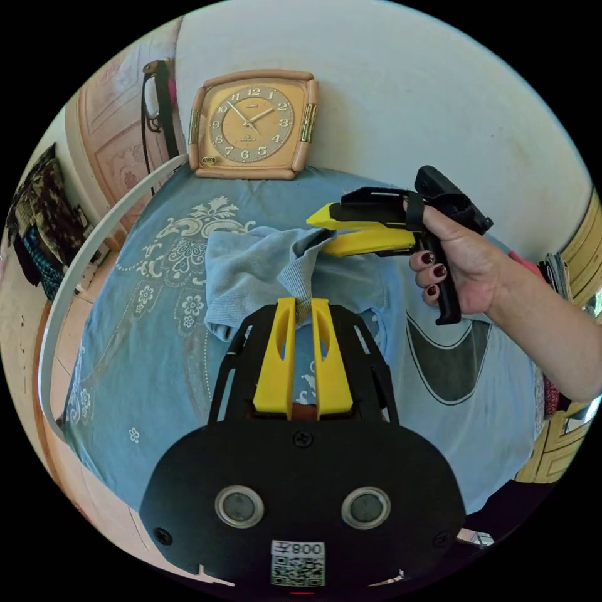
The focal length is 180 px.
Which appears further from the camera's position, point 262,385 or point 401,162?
point 401,162

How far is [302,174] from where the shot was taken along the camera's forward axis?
53.8 cm

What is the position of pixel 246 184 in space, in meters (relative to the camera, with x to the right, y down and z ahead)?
(-0.188, -0.396, 0.472)

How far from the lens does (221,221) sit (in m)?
0.38

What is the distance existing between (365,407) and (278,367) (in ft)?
0.13

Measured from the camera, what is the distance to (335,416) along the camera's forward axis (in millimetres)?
61

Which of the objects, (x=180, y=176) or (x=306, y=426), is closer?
(x=306, y=426)

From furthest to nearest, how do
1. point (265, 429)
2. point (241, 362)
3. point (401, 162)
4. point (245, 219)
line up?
point (401, 162)
point (245, 219)
point (241, 362)
point (265, 429)

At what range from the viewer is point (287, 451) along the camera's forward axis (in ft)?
0.14

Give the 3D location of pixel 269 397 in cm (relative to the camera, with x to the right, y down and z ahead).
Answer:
(-1.4, 3.6, 6.4)

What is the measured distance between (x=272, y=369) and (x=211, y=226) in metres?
0.42

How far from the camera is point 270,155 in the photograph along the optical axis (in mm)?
466

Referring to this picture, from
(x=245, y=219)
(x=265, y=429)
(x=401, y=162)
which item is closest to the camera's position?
(x=265, y=429)

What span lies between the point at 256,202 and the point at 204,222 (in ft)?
0.50

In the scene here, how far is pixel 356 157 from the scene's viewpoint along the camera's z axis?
574mm

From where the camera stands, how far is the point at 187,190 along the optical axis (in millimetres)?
436

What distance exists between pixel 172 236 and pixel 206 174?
0.33 meters

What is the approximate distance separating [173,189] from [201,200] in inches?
6.92

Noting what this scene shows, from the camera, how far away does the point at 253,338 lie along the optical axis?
3.49 inches

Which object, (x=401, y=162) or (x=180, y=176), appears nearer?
(x=180, y=176)

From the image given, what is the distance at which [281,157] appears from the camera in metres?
0.47

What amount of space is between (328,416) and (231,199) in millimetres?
554

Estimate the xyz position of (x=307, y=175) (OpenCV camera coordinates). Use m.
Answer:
(0.011, -0.480, 0.537)
